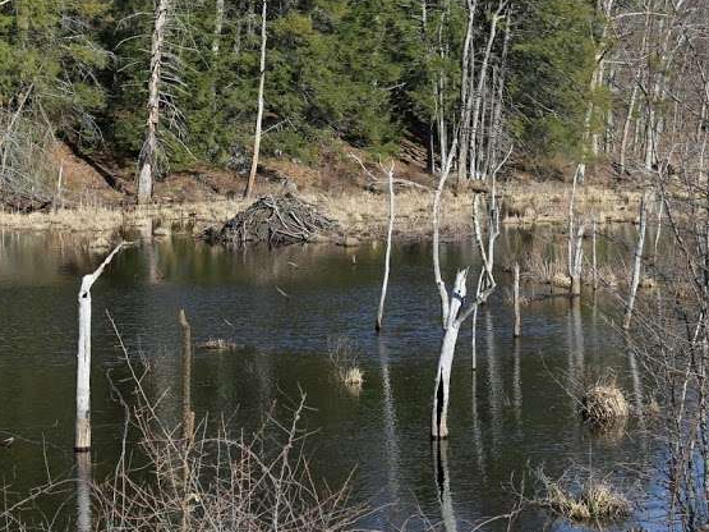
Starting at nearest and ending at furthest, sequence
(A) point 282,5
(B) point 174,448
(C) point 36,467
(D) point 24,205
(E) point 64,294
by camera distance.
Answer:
(B) point 174,448 < (C) point 36,467 < (E) point 64,294 < (D) point 24,205 < (A) point 282,5

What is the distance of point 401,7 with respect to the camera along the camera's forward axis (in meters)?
53.7

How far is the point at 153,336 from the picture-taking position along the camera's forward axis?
24346 mm

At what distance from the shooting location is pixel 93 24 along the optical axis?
5036 cm

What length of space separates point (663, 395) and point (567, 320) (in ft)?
56.7

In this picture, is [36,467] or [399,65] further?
[399,65]

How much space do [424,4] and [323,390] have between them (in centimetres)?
3500

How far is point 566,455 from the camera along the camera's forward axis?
56.1 ft

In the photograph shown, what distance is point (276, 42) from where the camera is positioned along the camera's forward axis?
51800 mm

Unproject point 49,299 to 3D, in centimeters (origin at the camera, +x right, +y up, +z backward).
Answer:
(-616, -68, -2824)

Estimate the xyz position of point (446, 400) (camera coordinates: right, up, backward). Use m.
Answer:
(1.14, -1.67, -17.45)

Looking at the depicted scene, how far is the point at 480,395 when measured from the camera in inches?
801

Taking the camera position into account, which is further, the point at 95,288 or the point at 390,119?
the point at 390,119

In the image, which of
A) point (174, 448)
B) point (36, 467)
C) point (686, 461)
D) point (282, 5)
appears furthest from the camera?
point (282, 5)

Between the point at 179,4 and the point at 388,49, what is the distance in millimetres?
9048

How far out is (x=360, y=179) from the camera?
52.2 metres

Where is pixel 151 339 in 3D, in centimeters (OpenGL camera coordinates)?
(-349, -126, -2408)

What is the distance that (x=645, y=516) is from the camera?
566 inches

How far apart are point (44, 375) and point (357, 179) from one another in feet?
103

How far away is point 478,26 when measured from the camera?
5311cm

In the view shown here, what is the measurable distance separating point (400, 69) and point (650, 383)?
34798 millimetres

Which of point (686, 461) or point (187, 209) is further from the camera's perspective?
point (187, 209)

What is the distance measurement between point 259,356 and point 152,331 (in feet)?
8.86
